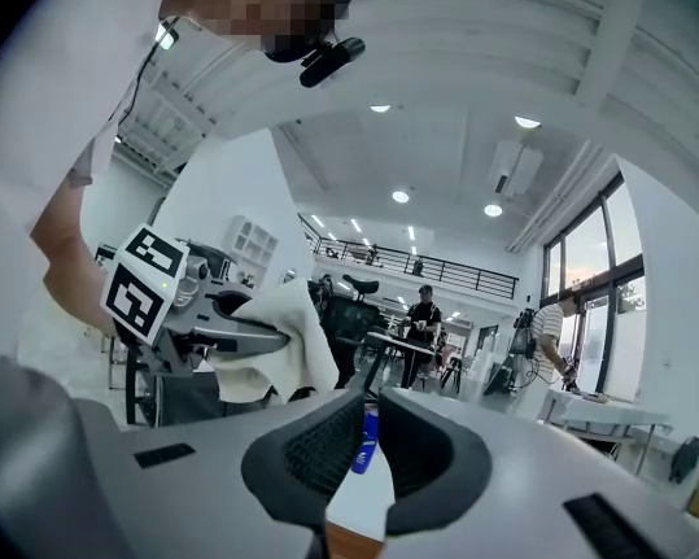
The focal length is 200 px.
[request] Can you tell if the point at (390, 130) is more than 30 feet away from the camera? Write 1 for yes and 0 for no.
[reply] 0
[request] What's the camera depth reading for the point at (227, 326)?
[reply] 0.6 feet
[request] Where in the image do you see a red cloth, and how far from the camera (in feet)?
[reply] The camera can't see the red cloth from here.
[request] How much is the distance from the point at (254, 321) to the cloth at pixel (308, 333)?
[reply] 0.2 feet
